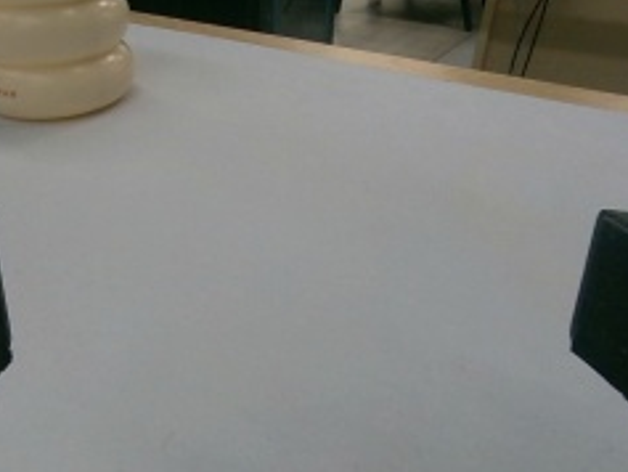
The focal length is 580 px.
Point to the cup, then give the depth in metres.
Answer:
[38,27], 0.297 metres

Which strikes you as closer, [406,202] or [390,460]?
[390,460]

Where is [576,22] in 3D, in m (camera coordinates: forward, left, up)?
(1.397, -0.596, 0.489)

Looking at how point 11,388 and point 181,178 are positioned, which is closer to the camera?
point 11,388

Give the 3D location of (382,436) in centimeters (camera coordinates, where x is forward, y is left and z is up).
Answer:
(16.5, -1.9, -5.6)

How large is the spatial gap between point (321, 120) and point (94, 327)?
204 millimetres

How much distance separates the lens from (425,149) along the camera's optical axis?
0.32 metres

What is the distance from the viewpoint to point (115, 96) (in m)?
0.34

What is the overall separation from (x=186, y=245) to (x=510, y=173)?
0.552 feet

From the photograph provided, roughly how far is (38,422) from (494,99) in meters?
0.34

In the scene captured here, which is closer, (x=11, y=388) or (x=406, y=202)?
(x=11, y=388)

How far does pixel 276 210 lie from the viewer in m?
0.26

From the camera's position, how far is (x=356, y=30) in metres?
3.20

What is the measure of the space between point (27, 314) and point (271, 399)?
0.09 m

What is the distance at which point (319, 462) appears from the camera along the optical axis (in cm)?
15.5

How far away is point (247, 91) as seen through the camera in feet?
1.27

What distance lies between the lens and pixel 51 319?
7.61 inches

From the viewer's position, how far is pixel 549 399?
7.10 inches
